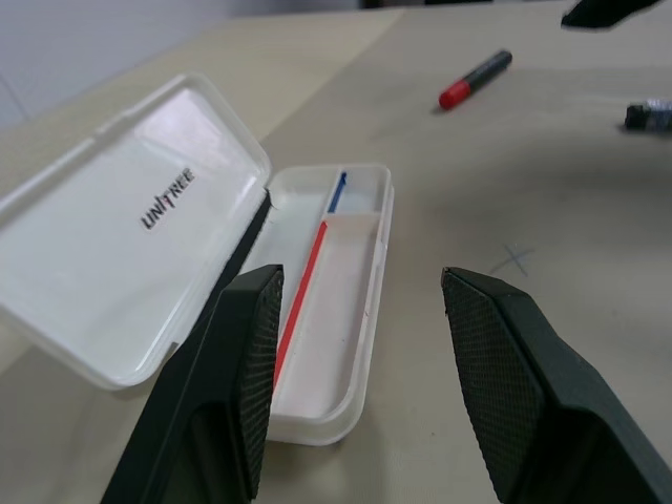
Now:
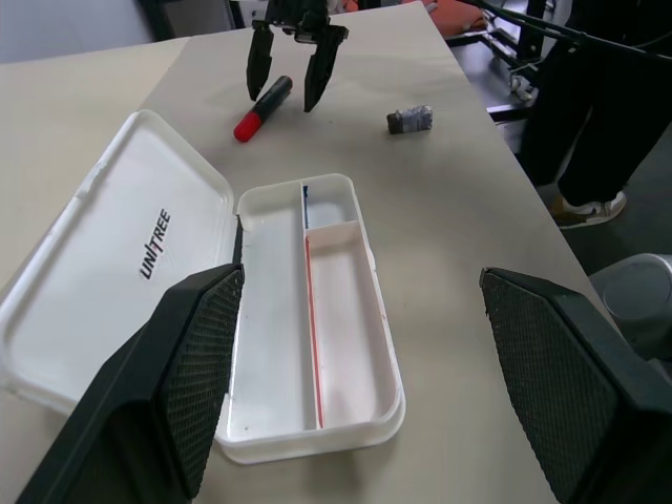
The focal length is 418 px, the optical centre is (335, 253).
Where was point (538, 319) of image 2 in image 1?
on the gripper
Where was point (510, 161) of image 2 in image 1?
out of view
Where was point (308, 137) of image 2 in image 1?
[517, 115]
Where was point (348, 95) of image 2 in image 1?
[573, 77]
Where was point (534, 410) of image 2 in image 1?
on the gripper
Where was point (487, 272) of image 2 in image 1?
on the gripper
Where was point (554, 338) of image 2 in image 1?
on the gripper
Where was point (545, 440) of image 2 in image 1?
on the gripper
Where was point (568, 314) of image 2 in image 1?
on the gripper
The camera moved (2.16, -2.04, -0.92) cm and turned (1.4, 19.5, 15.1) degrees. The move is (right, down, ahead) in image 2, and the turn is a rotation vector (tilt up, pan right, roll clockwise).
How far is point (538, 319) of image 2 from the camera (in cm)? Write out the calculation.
Same point in image 1: it moves with the camera, so can't triangulate
Depth ≈ 7.6 cm
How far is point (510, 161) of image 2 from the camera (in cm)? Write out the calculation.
Same point in image 1: out of view, so can't triangulate
Depth ≈ 32.1 cm
